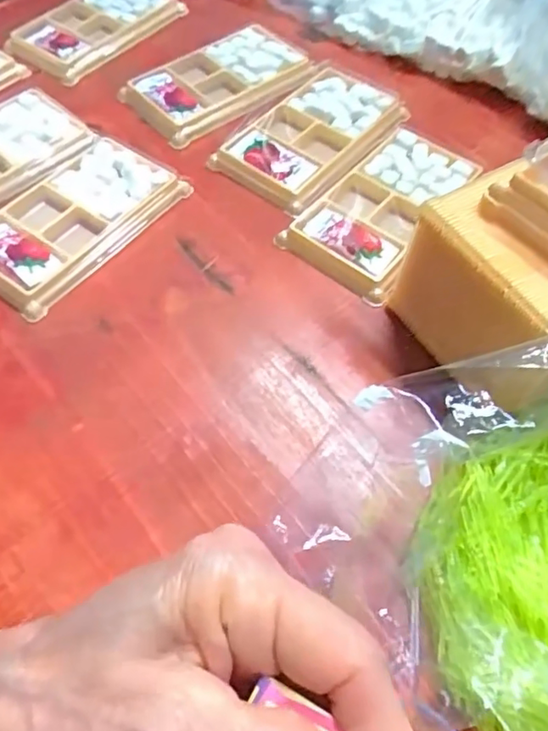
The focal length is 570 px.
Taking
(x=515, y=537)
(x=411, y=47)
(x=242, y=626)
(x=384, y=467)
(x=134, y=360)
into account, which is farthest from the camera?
(x=411, y=47)

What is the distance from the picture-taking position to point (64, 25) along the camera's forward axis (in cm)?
49.9

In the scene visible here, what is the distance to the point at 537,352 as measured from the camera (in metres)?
0.209

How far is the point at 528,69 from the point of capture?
0.418 meters

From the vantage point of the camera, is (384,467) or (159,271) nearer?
(384,467)

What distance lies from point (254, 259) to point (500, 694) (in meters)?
0.256

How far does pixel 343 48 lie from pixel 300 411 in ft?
1.154

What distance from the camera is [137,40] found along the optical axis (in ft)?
1.635

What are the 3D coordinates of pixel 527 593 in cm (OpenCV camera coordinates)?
(10.2, 9.2, 23.0)

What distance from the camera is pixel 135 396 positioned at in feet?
1.019

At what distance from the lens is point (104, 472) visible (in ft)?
0.932

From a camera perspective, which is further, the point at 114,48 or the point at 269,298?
the point at 114,48

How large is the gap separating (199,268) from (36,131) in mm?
167

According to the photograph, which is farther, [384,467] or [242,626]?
[384,467]

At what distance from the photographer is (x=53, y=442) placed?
291 millimetres

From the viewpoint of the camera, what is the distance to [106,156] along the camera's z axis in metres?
0.390

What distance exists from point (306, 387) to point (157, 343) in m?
0.090

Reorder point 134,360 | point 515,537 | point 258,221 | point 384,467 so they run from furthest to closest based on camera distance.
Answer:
point 258,221, point 134,360, point 384,467, point 515,537

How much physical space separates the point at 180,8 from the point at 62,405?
403 millimetres

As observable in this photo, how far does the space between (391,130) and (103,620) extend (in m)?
0.385

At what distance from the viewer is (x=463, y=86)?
455 millimetres

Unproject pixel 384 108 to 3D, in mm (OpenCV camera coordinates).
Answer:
(83, -191, 426)

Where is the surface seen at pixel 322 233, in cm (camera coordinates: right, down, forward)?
(3.1, -8.3, 35.7)
